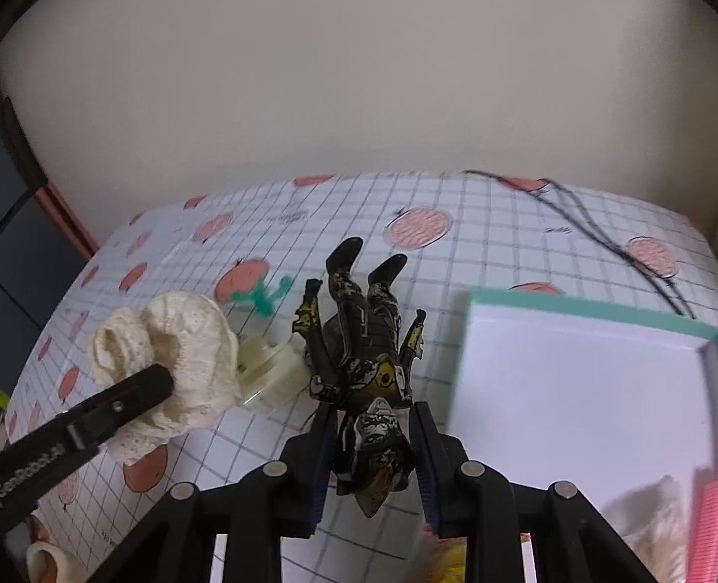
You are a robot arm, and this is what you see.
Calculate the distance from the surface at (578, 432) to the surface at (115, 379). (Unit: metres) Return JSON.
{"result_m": 0.259}
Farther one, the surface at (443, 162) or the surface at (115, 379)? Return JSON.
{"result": "surface at (443, 162)"}
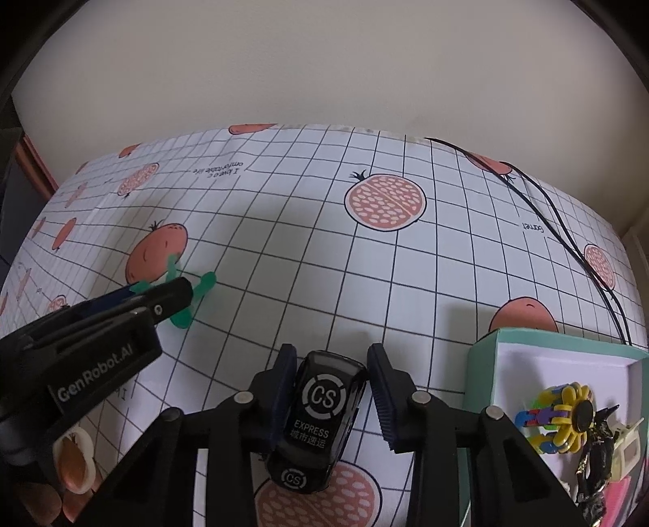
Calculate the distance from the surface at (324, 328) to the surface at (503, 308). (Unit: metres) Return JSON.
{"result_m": 0.119}
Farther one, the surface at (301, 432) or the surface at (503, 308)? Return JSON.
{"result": "surface at (503, 308)"}
